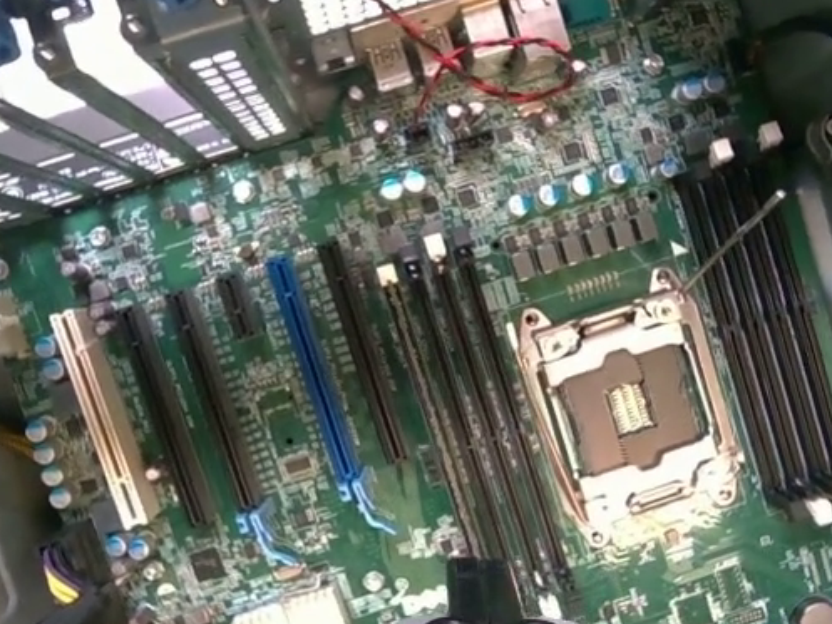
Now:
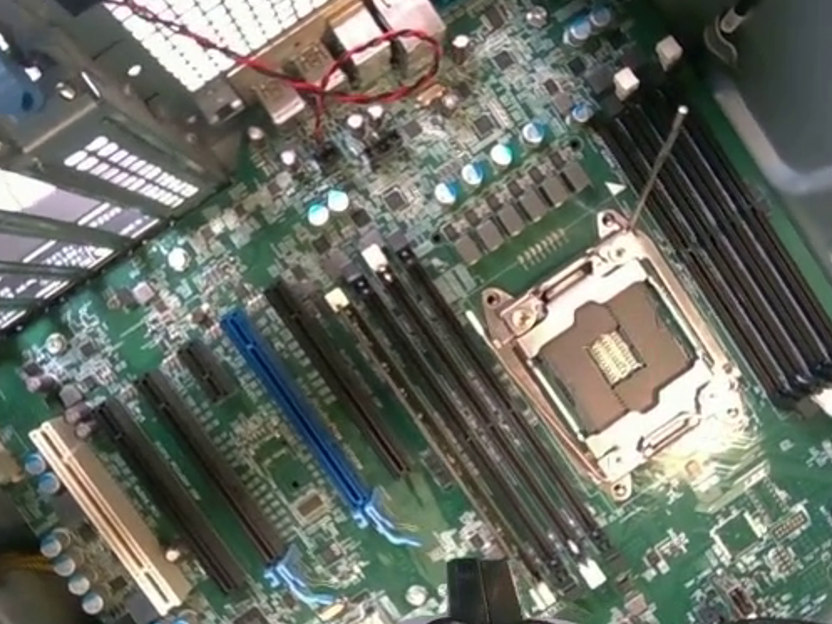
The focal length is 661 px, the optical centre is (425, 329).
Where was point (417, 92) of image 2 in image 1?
[519, 102]
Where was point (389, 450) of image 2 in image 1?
[391, 434]
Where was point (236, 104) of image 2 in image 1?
[349, 60]
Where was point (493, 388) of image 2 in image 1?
[507, 405]
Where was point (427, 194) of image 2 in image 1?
[500, 201]
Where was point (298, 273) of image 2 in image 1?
[354, 239]
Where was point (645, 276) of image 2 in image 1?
[682, 341]
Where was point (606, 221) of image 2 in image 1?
[661, 278]
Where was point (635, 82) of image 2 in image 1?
[729, 155]
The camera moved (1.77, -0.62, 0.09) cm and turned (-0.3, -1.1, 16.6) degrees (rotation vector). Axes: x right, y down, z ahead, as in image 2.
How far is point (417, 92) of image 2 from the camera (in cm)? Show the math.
Match in image 1: (519, 102)
Lens distortion: small
With the camera's turn undone = (519, 102) rotated by (0.3, 1.1, -16.6) degrees = (462, 78)
Disparity in x = 462 - 417 = 45 px
Pixels from centre = 462 - 425 = 37 px
Depth = (focal length × move right - pixels from centre × move ahead) / disparity = (661 × 1.77 - 37 × 0.09) / 45 = (1169.97 - 3.33) / 45 = 1166.64 / 45 = 25.9 cm
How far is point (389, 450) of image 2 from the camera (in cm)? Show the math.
Match in image 1: (391, 434)
Lens distortion: small
With the camera's turn undone = (391, 434) rotated by (0.3, 1.1, -16.6) degrees = (434, 434)
Disparity in x = 434 - 389 = 45 px
Pixels from centre = 434 - 425 = 9 px
Depth = (focal length × move right - pixels from centre × move ahead) / disparity = (661 × 1.77 - 9 × 0.09) / 45 = (1169.97 - 0.81) / 45 = 1169.16 / 45 = 26.0 cm
